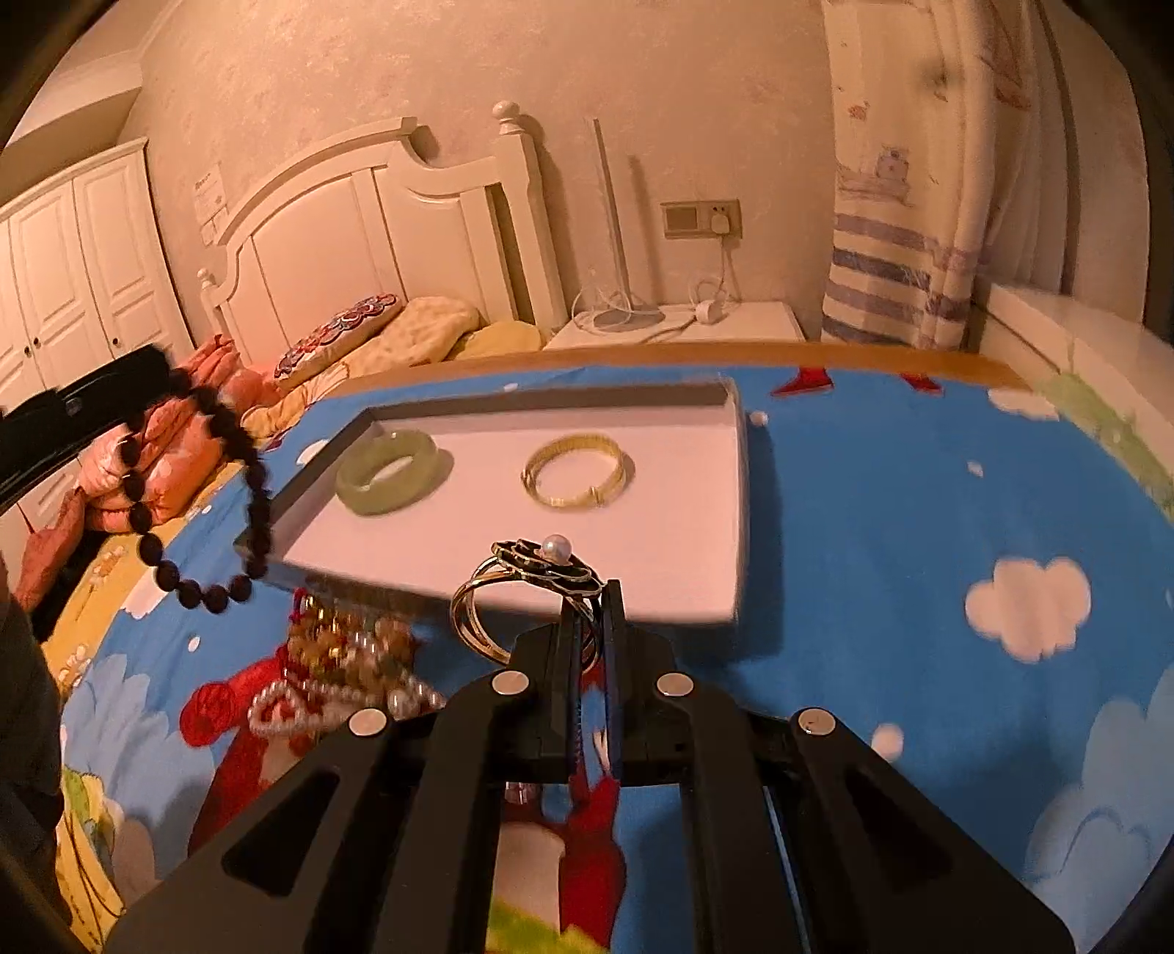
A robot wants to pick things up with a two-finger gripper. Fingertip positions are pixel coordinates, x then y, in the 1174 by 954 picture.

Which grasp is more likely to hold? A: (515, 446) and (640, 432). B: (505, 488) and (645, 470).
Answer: B

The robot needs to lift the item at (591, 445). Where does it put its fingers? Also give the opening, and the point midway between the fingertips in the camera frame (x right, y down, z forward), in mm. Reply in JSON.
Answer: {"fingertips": [[506, 491], [641, 457]], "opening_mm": 81, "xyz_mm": [-10, -6, 262]}

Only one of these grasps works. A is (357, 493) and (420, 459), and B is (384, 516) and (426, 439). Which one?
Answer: B

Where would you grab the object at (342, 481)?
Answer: [[335, 507], [444, 447]]

